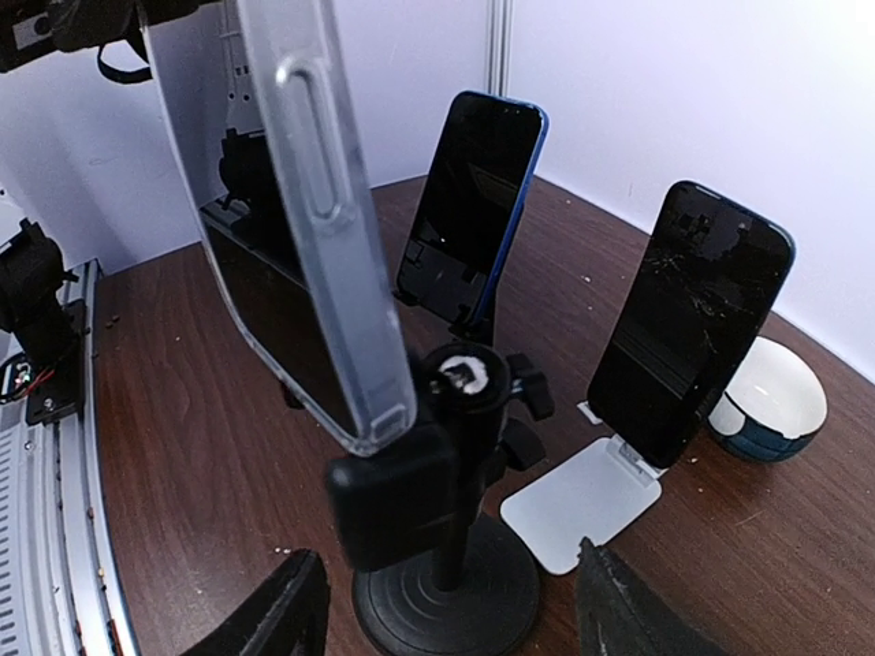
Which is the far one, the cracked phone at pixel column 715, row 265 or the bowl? The bowl.
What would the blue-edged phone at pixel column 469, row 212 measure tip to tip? Roughly 14.4 centimeters.
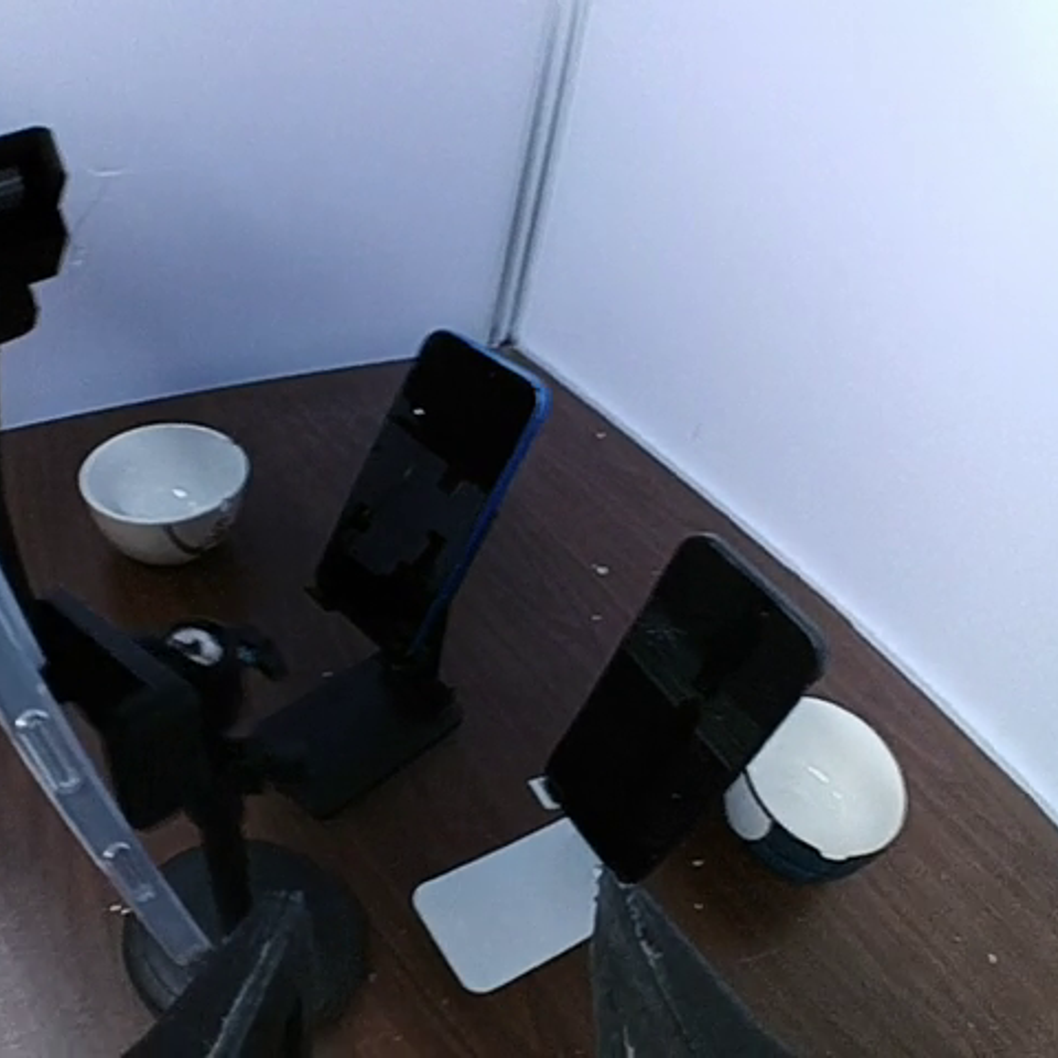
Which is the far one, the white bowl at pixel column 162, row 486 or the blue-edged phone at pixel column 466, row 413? The white bowl.
